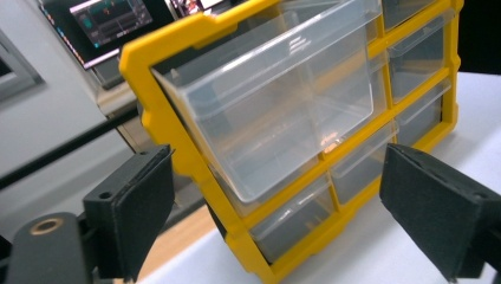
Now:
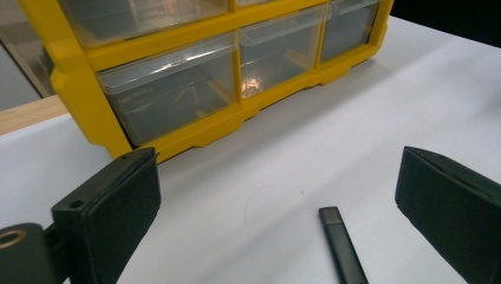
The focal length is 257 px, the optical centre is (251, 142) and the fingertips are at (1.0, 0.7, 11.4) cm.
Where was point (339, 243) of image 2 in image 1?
out of view
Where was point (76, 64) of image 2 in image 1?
[239, 231]
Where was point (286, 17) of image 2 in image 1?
[361, 146]
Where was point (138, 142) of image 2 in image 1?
[272, 260]
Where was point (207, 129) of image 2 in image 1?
[318, 240]
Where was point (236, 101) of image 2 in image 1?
[335, 210]
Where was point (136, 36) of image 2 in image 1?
[267, 200]
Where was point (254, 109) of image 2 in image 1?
[352, 213]
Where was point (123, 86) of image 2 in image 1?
[264, 234]
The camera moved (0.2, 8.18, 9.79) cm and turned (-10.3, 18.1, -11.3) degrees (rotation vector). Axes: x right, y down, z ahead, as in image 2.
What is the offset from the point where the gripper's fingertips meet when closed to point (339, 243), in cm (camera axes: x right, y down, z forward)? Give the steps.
In image 1: out of view, so can't triangulate
Depth by eye ≈ 19.0 cm
Right of the camera = (x - centre x) * depth / focal length = (339 - 251) * 19.0 / 257 = 6.5 cm
Down from the camera = (y - centre y) * depth / focal length = (243 - 142) * 19.0 / 257 = 7.5 cm
From the fingertips = (right, down, depth) - fingertips = (6.5, 7.5, 19.0) - (1.0, 0.7, 11.4) = (5.5, 6.8, 7.6) cm
Would the fingertips close on that exact spot? no
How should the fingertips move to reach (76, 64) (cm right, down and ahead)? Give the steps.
In image 1: (239, 231)
Lens distortion: small
Corrected for the turn = (239, 231) rotated by (10.3, -18.1, 11.3) degrees = (143, 174)
Parallax in y = 174 - 64 = 110 px
Pixels from centre = 174 - 142 = 32 px
Depth = (focal length * move down - pixels from centre * move ahead) / parallax = (257 * 8.18 - 32 * 9.79) / 110 = (2102.26 - 313.28) / 110 = 1788.98 / 110 = 16.3 cm
Right of the camera = (x - centre x) * depth / focal length = (76 - 251) * 16.3 / 257 = -11.1 cm
Down from the camera = (y - centre y) * depth / focal length = (64 - 142) * 16.3 / 257 = -4.9 cm
From the fingertips = (right, down, depth) - fingertips = (-11.1, -4.9, 16.3) - (1.0, 0.7, 11.4) = (-12.1, -5.6, 4.9) cm
Would the fingertips close on that exact spot? no
